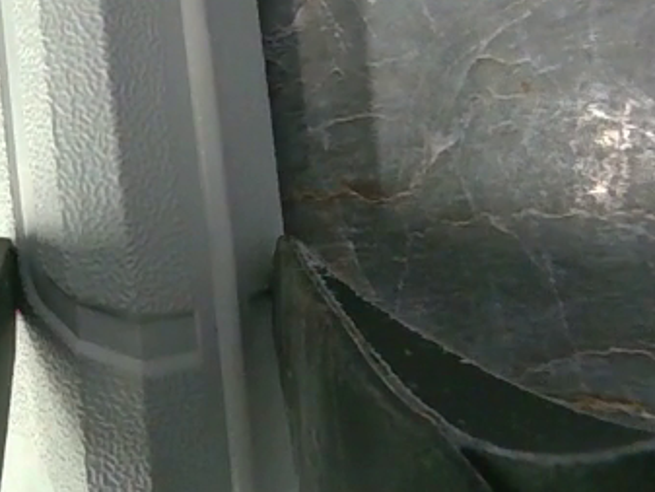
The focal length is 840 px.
Query: Give me the range from the camera to the point at <205, 415>.
1: 7 centimeters
2: 14 centimeters
3: 10 centimeters
4: 5 centimeters
Result: 2: 14 centimeters
Query: The point at <210, 354> and the point at <416, 426>: which of them is farther from the lens?
1: the point at <210, 354>
2: the point at <416, 426>
Result: 1: the point at <210, 354>
Query: Using depth, how far is the point at <238, 191> from the point at <477, 288>?
1: 7 centimeters
2: 4 centimeters
3: 1 centimeter
4: 2 centimeters
Result: 2: 4 centimeters
Query: Looking at this photo, what's the depth of the point at <385, 90>?
1: 8 centimeters
2: 15 centimeters
Result: 2: 15 centimeters
Query: From this vantage point, how far off is the point at <475, 121>?
1: 7 centimeters
2: 14 centimeters
Result: 2: 14 centimeters
Query: The point at <477, 288> is less than 30 centimeters from camera, true?
1: No
2: Yes
Result: 2: Yes
Query: Guess how far the point at <238, 191> is from the lens.
1: 14 centimeters
2: 24 centimeters
Result: 1: 14 centimeters
Query: What distance separates the point at <385, 90> from the point at <205, 415>?
1: 16 centimeters
2: 10 centimeters
3: 4 centimeters
4: 6 centimeters
Result: 4: 6 centimeters
